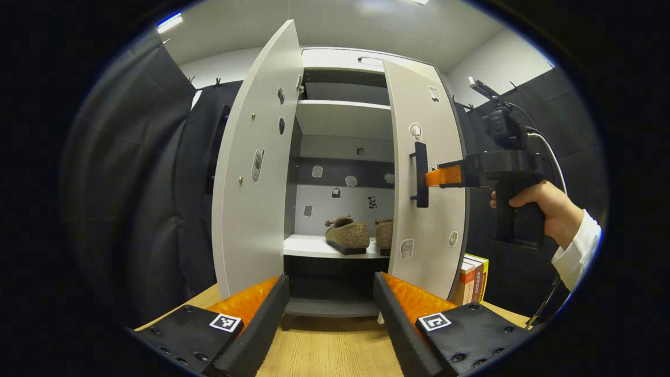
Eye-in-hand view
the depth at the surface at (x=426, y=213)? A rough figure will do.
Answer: 39 centimeters
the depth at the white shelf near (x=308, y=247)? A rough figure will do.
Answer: 49 centimeters
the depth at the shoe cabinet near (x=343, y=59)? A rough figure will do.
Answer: 47 centimeters
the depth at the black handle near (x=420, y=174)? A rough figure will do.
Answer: 36 centimeters
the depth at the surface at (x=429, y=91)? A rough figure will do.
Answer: 44 centimeters
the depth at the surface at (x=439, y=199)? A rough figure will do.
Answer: 40 centimeters
